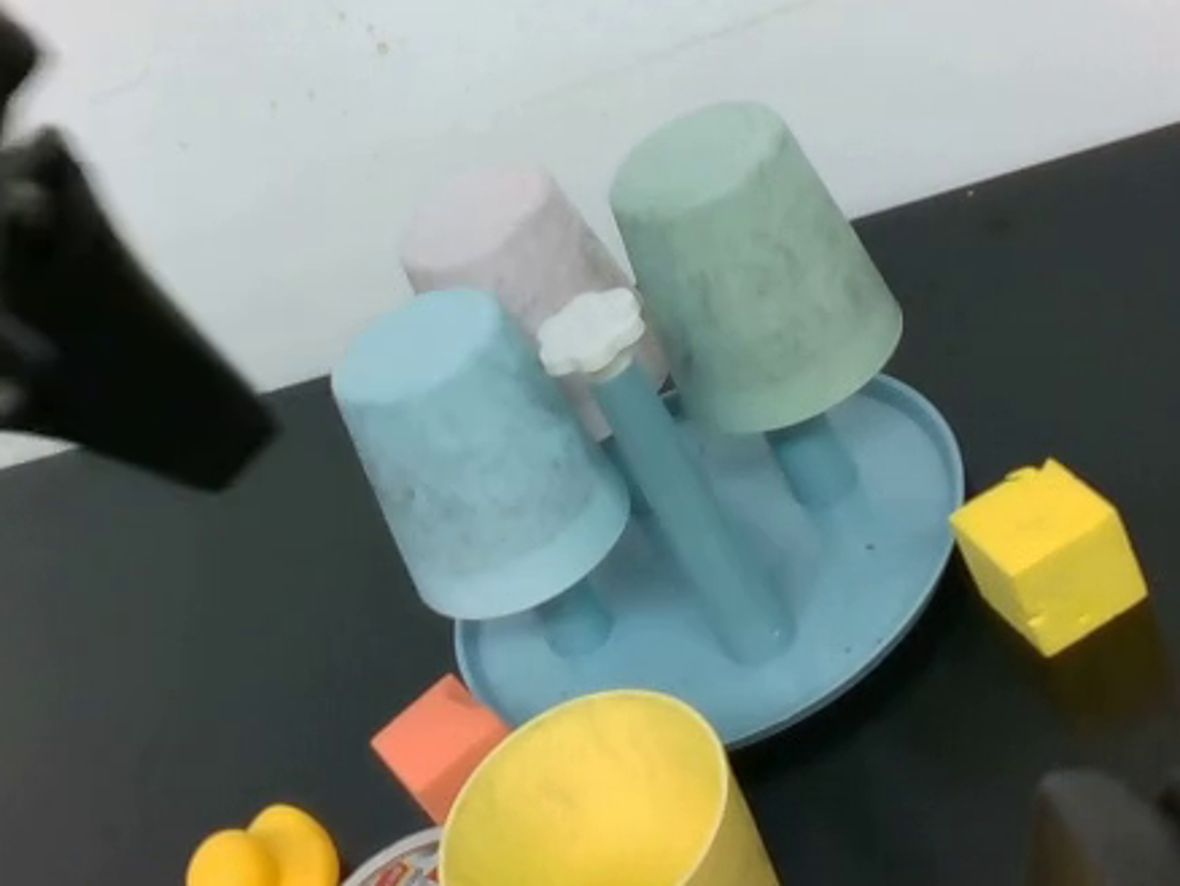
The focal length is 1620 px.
Planning a pinch grasp on the white flower-shaped cap: how wide is it? Answer: approx. 2.9 cm
The light blue cup at pixel (478, 461) — how long is it? Answer: approx. 9.8 cm
How far back from the lens is the pale green cup at pixel (755, 265)? Answer: approx. 46.9 cm
